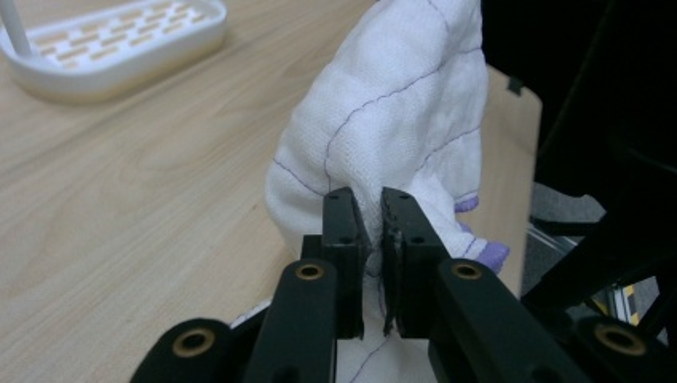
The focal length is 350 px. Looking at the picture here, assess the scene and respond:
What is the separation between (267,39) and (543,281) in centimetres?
49.4

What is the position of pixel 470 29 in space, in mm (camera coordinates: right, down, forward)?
(60, -74, 156)

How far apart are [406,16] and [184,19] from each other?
0.24m

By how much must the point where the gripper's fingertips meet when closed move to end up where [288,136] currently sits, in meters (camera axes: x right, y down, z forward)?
(-0.028, -0.028, 0.013)

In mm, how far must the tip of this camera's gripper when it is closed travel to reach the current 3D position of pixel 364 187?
11

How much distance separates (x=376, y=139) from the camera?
0.352 ft

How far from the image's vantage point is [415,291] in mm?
78

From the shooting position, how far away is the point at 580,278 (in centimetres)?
45.7

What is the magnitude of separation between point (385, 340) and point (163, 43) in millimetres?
255

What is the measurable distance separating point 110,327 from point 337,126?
141 mm

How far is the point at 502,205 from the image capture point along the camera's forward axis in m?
0.31

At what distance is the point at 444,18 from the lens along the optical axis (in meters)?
0.13

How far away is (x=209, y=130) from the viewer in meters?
0.25

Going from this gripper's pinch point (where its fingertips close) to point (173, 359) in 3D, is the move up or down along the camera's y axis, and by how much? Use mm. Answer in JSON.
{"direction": "down", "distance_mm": 18}

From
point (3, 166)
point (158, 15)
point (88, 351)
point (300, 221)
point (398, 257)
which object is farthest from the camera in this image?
point (158, 15)

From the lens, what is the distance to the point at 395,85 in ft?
0.39

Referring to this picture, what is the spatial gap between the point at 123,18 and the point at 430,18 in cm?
25.9

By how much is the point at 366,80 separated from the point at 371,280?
2.61 inches

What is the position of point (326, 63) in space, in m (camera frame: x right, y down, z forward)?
(-0.012, -0.131, 0.351)

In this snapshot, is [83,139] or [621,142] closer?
[83,139]

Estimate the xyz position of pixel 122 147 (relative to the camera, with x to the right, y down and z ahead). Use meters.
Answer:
(-0.135, -0.028, 0.215)

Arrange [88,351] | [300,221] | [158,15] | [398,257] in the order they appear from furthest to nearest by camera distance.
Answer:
[158,15] > [88,351] > [300,221] > [398,257]

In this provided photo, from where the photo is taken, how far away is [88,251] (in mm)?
173

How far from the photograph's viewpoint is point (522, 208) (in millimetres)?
318

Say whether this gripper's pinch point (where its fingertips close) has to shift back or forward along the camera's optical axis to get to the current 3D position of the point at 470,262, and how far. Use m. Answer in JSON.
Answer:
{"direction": "back", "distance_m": 0.043}

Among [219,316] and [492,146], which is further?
[492,146]

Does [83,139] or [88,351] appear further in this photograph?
[83,139]
